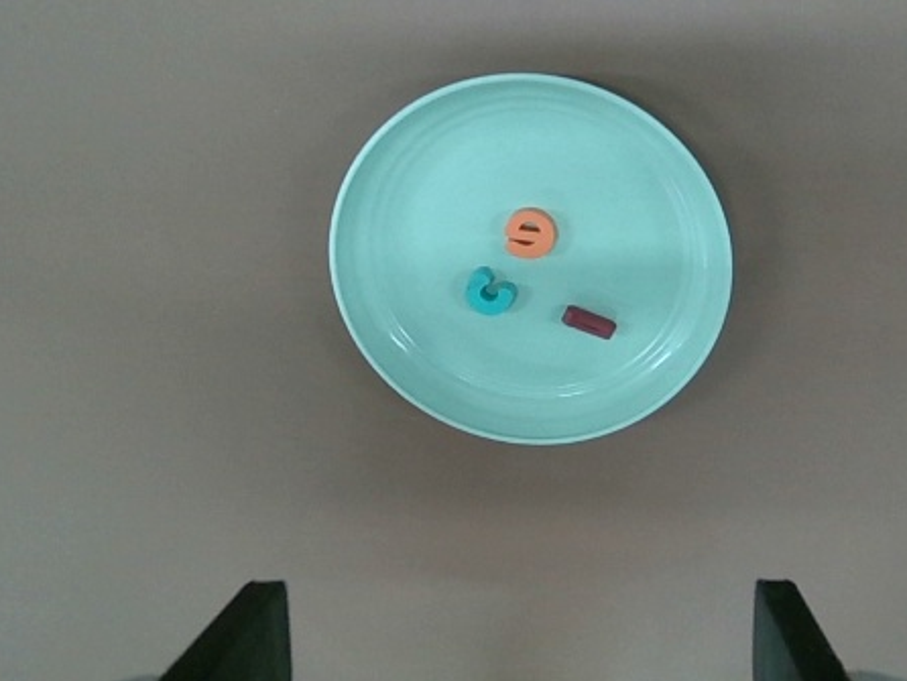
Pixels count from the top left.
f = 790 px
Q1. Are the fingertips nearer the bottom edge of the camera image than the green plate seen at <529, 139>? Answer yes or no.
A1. Yes.

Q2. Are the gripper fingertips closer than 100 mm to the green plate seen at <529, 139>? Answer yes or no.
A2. No.

